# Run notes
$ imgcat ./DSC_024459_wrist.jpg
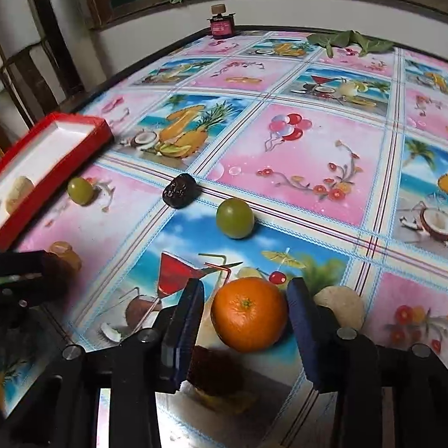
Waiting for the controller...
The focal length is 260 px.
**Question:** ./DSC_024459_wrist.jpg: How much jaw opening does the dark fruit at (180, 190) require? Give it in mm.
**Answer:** 28 mm

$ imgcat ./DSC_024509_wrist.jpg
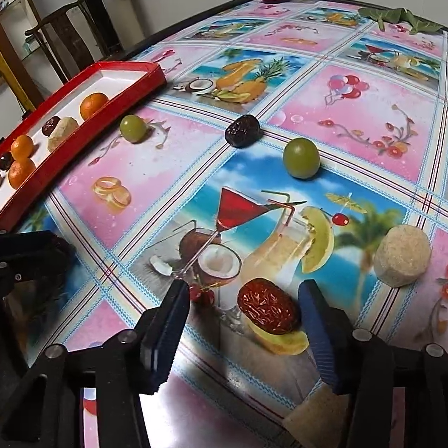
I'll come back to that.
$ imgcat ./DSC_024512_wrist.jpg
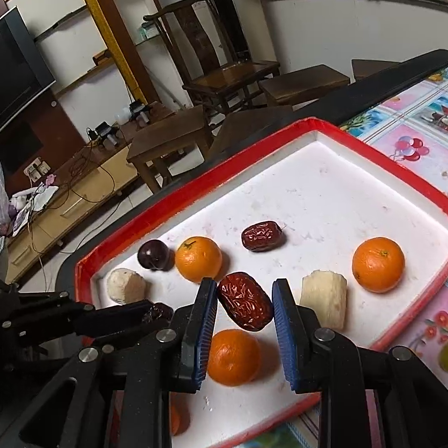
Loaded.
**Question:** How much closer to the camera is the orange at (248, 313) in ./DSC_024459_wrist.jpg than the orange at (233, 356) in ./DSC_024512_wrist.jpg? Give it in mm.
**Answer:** 30 mm

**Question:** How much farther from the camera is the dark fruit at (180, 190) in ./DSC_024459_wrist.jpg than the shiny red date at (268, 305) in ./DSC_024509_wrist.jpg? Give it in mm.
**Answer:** 71 mm

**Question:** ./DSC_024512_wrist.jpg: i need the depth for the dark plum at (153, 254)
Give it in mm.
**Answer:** 213 mm

